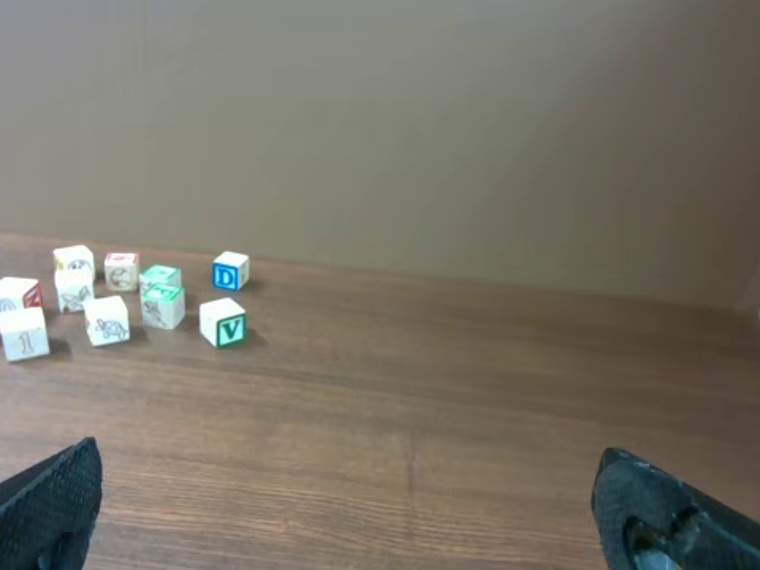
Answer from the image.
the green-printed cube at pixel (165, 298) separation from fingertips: 393 mm.
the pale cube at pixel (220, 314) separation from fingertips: 366 mm.
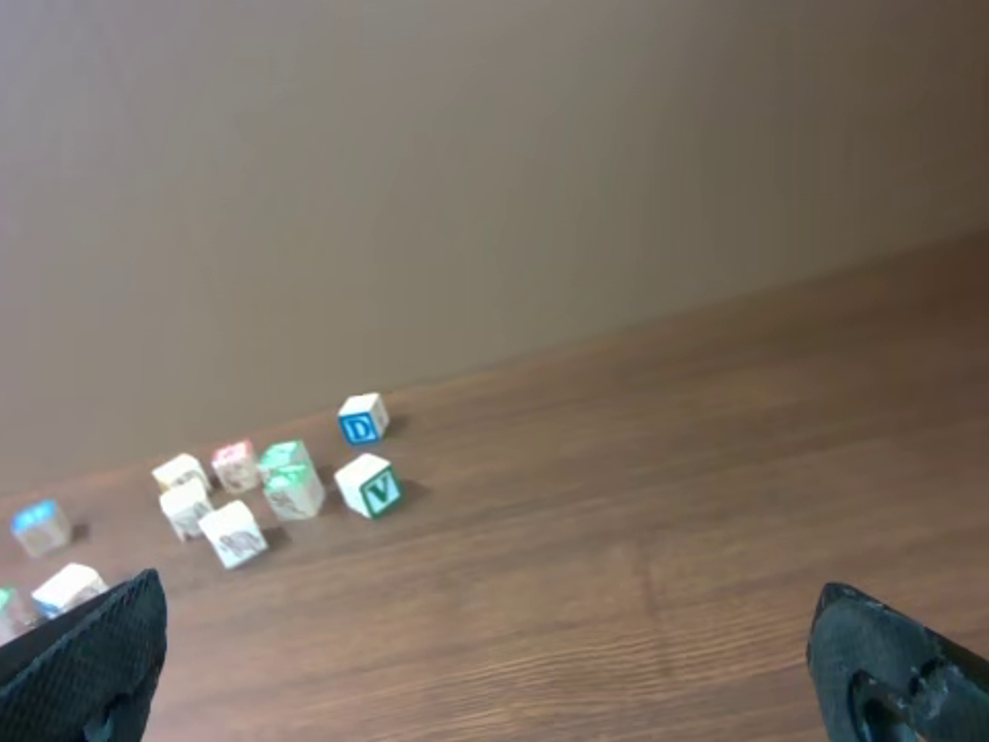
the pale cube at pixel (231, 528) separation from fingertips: 392 mm.
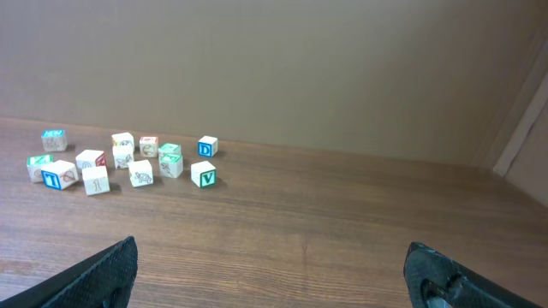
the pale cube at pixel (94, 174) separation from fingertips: 396 mm.
